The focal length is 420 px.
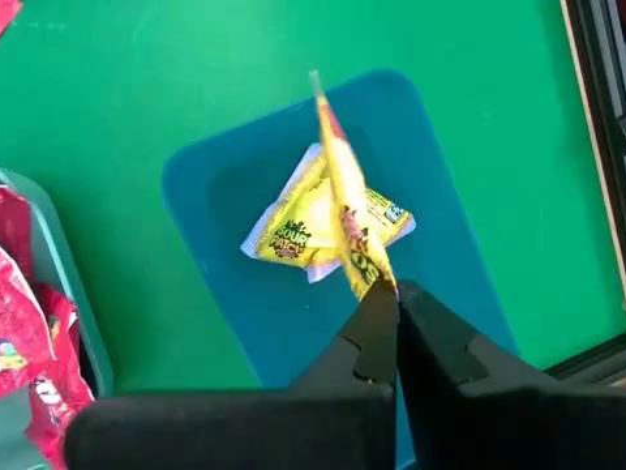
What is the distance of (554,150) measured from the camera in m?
0.28

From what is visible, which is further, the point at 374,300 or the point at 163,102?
the point at 163,102

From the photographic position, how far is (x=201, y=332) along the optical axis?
0.26 metres

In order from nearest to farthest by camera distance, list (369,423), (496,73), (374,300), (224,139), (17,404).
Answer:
(369,423) < (374,300) < (224,139) < (17,404) < (496,73)

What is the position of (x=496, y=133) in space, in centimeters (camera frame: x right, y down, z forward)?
(12.4, -6.8, 27.5)

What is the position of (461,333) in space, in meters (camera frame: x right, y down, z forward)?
(0.026, 0.017, 0.073)

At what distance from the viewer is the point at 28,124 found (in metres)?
0.23

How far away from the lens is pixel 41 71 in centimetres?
23.3

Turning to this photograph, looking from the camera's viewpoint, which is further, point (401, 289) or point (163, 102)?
point (163, 102)

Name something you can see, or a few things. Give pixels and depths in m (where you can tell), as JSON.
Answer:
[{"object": "blue bin", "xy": [449, 282], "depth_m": 0.244}, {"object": "yellow candy", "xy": [348, 196]}]

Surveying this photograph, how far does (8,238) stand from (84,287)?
43 mm

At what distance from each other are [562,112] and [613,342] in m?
0.17

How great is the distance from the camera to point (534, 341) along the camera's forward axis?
290 mm

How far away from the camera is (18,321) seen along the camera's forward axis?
20.6 centimetres

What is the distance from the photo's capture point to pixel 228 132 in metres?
0.19

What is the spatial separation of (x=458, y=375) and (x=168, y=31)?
0.25 metres

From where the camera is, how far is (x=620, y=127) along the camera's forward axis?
10.54 inches

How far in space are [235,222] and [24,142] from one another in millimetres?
115
